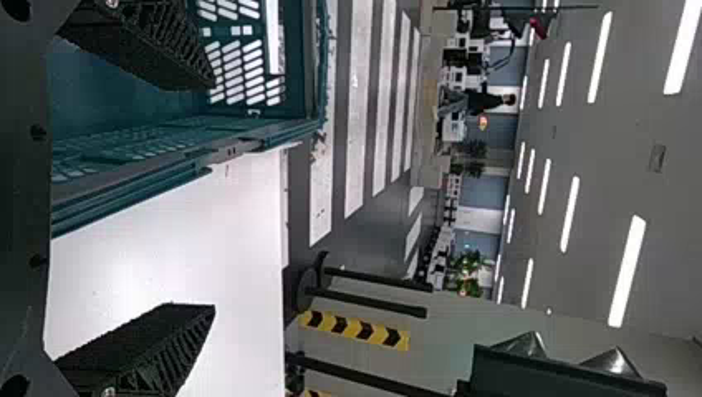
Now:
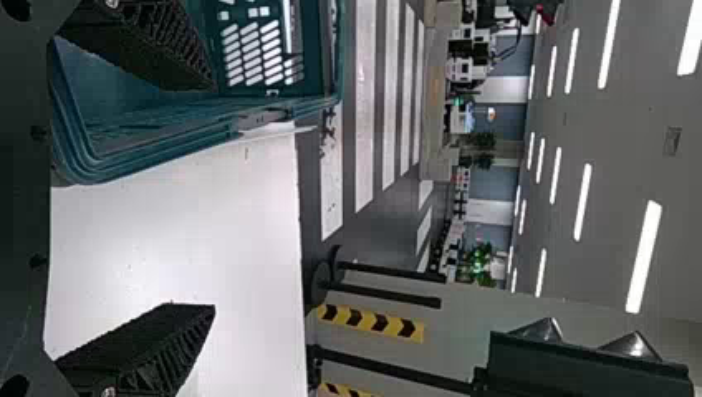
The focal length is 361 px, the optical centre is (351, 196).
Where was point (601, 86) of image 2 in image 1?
[591, 101]
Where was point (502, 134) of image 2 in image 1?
[493, 143]
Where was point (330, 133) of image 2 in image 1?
[321, 138]
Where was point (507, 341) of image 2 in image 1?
[491, 355]
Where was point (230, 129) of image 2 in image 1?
[198, 167]
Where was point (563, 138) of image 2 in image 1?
[553, 149]
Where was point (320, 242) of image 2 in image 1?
[307, 248]
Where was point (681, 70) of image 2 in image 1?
[667, 89]
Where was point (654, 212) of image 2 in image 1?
[638, 227]
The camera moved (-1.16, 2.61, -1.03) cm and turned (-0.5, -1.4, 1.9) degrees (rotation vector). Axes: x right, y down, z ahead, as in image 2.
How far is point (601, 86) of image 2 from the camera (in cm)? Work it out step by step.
Match in image 1: (591, 101)
Lens distortion: small
Without the rotation = (591, 101) rotated by (0.5, 1.4, -1.9) degrees = (601, 88)
Shift in y = 88 - 86 = 2 px, too small to triangulate
Estimated depth ~ 532.3 cm
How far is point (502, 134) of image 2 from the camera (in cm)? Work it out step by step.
Match in image 1: (493, 143)
Lens distortion: small
Without the rotation = (493, 143) rotated by (0.5, 1.4, -1.9) degrees = (502, 134)
Shift in x = 502 - 502 = 0 px, too small to triangulate
Estimated depth ~ 1352.5 cm
